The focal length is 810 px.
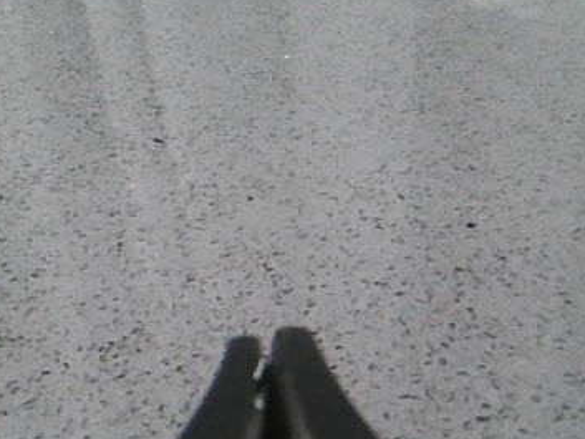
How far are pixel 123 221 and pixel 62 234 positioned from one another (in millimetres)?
21

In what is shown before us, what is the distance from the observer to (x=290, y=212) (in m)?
0.282

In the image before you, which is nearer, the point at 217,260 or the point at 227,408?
the point at 227,408

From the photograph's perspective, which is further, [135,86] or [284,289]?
[135,86]

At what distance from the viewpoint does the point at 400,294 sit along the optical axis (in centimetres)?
24.5

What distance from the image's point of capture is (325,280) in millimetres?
250

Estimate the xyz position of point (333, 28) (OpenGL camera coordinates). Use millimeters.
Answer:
(22, 101, -428)

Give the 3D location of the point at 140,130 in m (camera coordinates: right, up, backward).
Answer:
(-0.063, 0.037, -0.334)

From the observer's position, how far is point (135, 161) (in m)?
0.313

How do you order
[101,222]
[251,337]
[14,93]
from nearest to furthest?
[251,337], [101,222], [14,93]

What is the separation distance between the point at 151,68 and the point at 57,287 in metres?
0.167

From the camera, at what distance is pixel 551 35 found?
412mm

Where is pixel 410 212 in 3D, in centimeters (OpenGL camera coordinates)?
(4.0, 0.2, -28.1)

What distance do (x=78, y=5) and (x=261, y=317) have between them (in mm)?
298

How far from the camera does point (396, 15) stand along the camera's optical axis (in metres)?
0.443

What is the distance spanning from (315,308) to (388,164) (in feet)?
0.287

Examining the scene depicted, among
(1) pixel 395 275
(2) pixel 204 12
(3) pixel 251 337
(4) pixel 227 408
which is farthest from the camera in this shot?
(2) pixel 204 12

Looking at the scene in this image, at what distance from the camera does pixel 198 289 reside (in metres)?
0.247

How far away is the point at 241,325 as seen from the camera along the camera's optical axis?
0.767 ft

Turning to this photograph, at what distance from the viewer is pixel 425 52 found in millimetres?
397

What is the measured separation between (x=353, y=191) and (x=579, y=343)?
96 mm

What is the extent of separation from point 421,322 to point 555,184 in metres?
0.092
